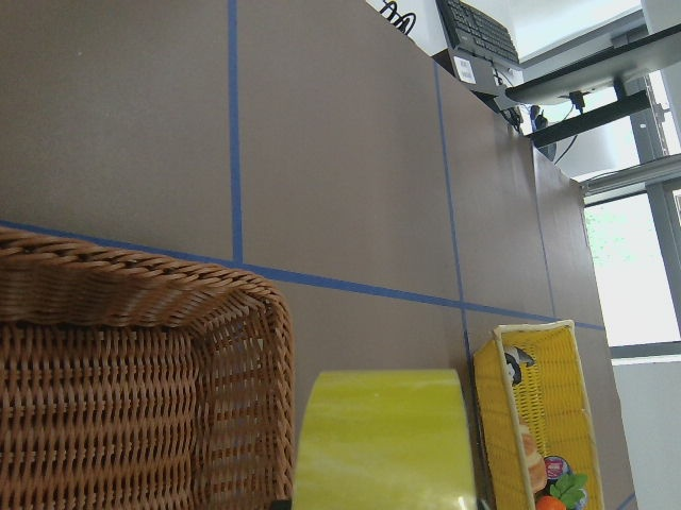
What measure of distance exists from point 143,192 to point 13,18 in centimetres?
13.0

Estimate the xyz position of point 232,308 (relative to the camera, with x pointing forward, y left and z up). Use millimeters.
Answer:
(332, 73, -35)

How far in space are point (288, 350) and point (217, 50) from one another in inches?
10.78

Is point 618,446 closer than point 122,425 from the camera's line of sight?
No

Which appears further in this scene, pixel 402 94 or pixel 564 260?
pixel 564 260

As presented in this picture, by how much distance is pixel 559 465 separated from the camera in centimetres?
74.2

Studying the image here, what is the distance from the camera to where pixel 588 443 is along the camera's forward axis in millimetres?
801

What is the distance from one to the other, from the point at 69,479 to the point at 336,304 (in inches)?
10.71

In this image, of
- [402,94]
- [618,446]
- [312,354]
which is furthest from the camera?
[618,446]

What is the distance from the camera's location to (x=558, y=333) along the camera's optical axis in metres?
0.826

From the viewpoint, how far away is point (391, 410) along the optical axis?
159 millimetres

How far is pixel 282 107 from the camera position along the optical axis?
1.587 feet

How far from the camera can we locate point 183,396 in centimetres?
33.1

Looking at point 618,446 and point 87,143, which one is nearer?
point 87,143

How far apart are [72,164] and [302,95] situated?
10.27 inches

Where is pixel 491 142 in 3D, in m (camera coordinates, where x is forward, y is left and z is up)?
(0.915, -0.279, 0.212)

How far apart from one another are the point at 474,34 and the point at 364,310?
0.972 meters

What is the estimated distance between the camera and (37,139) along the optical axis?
302 mm

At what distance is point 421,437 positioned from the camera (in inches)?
5.87

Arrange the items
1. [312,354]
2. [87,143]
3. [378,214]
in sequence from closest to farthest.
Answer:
[87,143] → [312,354] → [378,214]

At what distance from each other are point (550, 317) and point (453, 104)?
46.9 cm

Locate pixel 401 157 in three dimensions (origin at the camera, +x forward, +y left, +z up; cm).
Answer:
(64.7, -8.0, 13.0)

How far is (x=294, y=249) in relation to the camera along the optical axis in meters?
0.458
